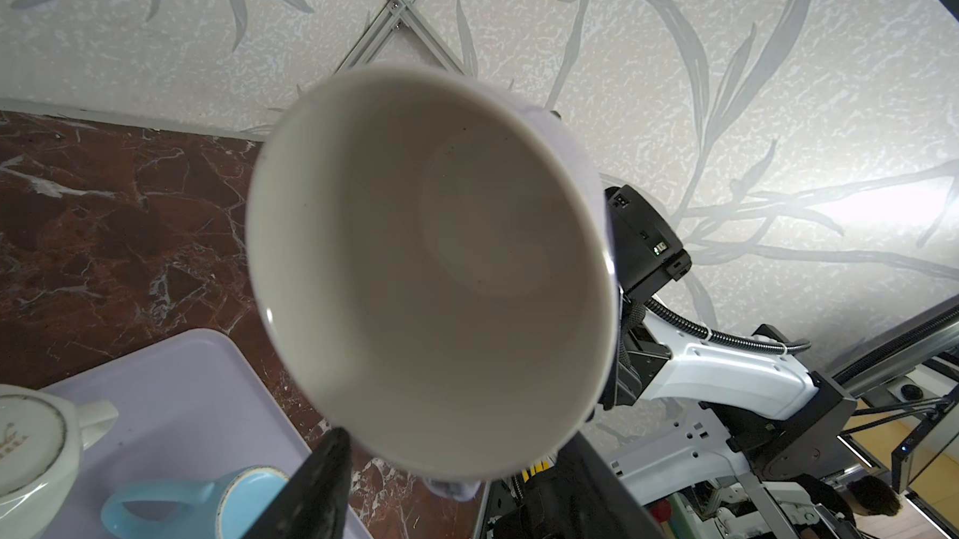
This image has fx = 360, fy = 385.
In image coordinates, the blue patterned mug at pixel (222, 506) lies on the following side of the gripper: left.
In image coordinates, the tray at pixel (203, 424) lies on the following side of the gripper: left.
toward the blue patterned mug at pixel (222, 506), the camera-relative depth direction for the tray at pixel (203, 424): closer
